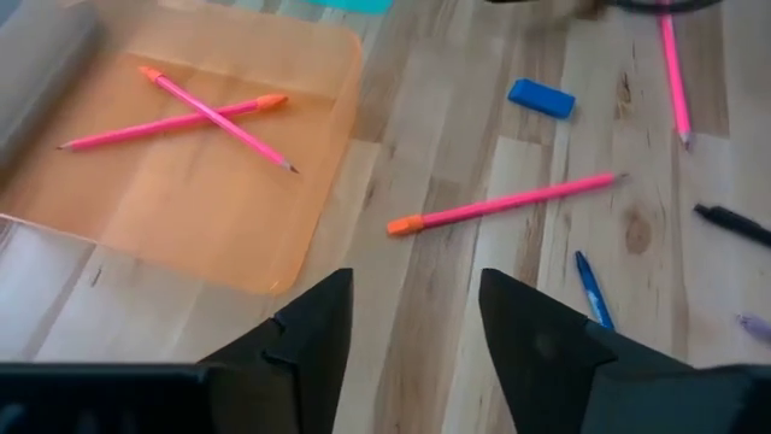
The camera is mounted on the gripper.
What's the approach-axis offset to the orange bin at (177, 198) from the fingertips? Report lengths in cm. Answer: 18.1
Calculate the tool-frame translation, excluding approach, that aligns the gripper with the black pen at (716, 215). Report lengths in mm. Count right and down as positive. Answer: (+220, +34)
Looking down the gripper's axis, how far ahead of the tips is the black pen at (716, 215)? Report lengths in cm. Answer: 16.0
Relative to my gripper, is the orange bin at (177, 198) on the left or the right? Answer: left
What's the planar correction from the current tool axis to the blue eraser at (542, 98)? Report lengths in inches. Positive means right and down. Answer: (+4.4, -1.6)
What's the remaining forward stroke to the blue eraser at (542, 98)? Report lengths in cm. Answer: 22.8
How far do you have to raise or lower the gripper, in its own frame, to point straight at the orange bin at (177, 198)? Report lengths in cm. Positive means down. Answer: +2.8
